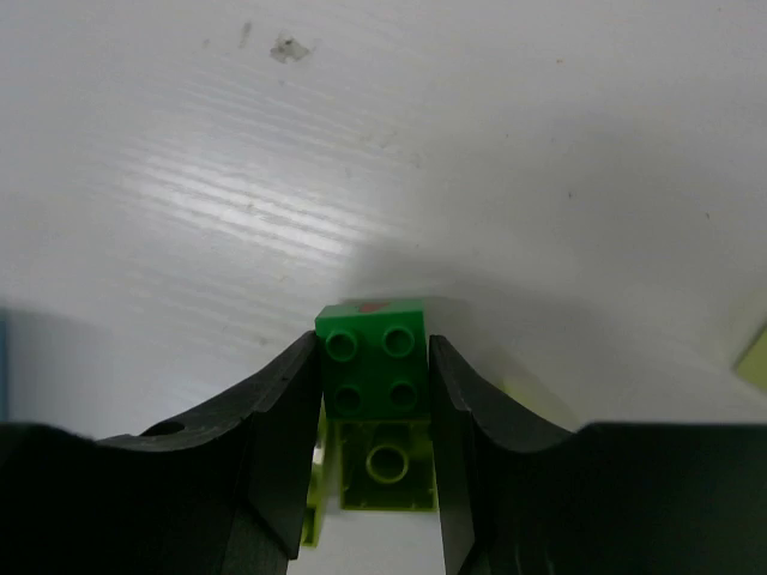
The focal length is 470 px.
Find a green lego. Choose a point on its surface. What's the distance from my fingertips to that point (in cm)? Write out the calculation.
Where the fingertips would meet: at (375, 344), depth ≈ 14.9 cm
Green lego: at (387, 460), depth ≈ 14.1 cm
Ahead = object depth − fingertip depth = 14.1 − 14.9 = -0.8 cm
Right of the fingertips ≈ 0.4 cm
Down from the fingertips ≈ 3.4 cm
Distance = √(ahead² + right² + down²) = √((-0.8)² + 0.4² + 3.4²) = 3.5 cm
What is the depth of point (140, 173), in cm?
15.7
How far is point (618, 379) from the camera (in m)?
0.16
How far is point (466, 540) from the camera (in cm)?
6.8
